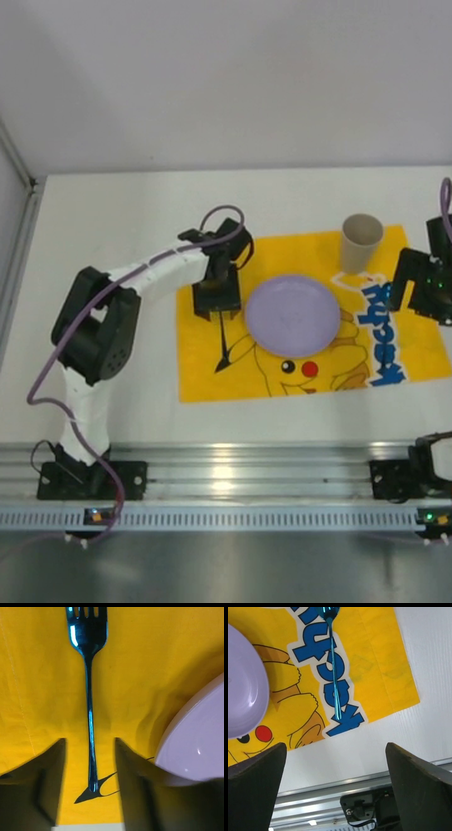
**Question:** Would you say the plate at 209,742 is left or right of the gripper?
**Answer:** Right for the plate at 209,742.

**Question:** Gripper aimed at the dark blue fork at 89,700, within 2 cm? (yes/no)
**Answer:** No.

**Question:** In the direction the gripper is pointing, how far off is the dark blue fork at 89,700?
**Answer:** 1.7 cm.

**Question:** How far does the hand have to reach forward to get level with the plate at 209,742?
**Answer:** 1.0 cm along the approach axis.

